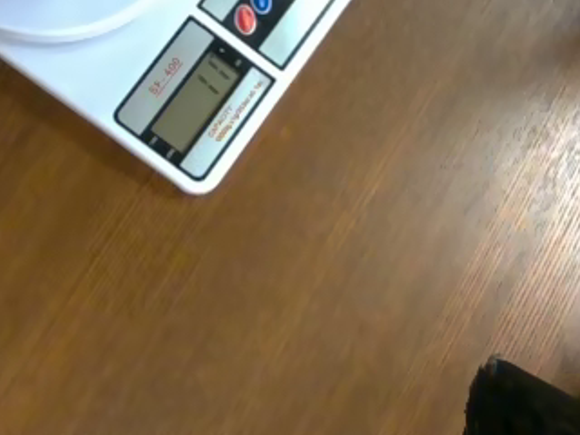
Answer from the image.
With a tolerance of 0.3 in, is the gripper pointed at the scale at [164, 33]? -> No
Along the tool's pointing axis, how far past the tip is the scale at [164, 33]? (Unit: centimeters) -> 23.0 cm
